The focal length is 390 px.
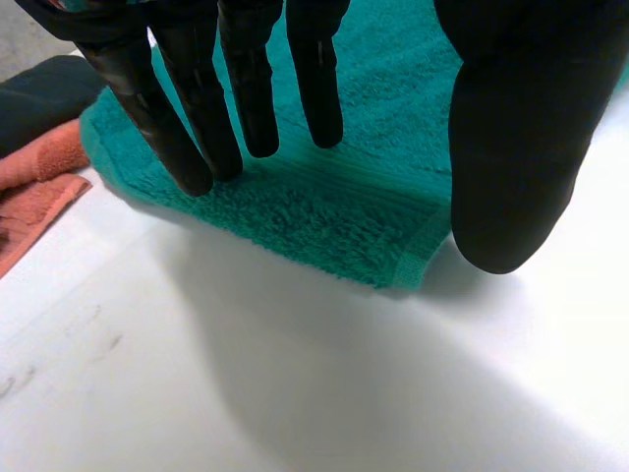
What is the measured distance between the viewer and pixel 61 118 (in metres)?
0.290

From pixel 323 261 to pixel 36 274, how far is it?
0.156 metres

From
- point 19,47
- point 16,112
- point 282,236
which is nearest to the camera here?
point 282,236

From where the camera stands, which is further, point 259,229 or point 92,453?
point 259,229

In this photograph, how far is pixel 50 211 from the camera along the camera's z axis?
0.232 metres

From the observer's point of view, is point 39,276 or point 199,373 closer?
point 199,373

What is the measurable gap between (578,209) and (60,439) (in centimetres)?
20.1

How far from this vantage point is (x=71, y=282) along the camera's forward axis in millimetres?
186

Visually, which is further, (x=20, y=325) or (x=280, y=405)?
(x=20, y=325)

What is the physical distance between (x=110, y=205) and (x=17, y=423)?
11.7 centimetres

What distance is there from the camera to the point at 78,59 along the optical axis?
1.127 feet

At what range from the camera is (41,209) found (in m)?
0.236

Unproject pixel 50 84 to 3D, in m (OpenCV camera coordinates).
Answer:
(-0.215, -0.126, 0.311)

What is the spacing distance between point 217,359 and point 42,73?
1.056 ft

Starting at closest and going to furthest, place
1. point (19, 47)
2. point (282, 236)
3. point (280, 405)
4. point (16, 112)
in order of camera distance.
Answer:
point (280, 405) → point (282, 236) → point (16, 112) → point (19, 47)

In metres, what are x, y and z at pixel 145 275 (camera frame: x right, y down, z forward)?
(-0.077, 0.017, 0.174)

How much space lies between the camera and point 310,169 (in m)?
0.176

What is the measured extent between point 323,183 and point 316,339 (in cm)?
6.9

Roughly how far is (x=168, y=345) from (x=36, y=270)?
0.106 m

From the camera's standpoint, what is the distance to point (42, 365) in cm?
15.8

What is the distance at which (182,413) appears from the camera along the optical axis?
13.0cm

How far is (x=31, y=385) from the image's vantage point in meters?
0.153

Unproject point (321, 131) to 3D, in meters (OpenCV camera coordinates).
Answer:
(0.003, -0.048, 0.170)
